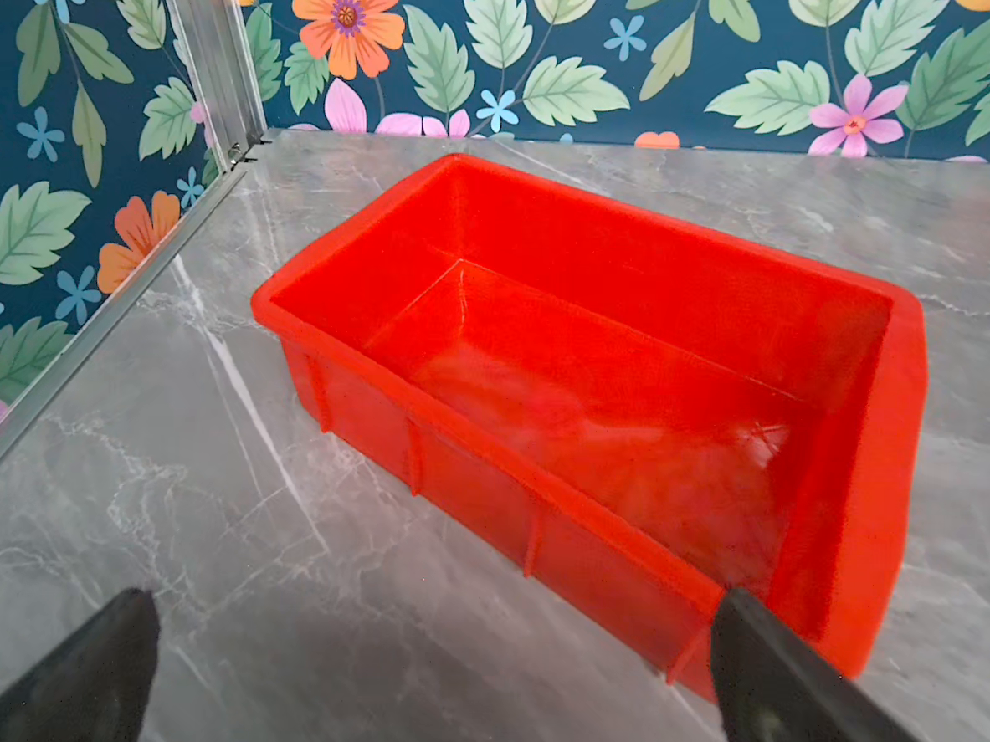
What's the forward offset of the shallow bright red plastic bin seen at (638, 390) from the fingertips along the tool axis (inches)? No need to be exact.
5 inches
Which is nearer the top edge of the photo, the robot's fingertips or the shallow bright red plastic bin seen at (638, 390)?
the shallow bright red plastic bin seen at (638, 390)
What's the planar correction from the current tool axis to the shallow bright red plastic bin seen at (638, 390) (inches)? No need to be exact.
3 inches to the right, 2 inches down
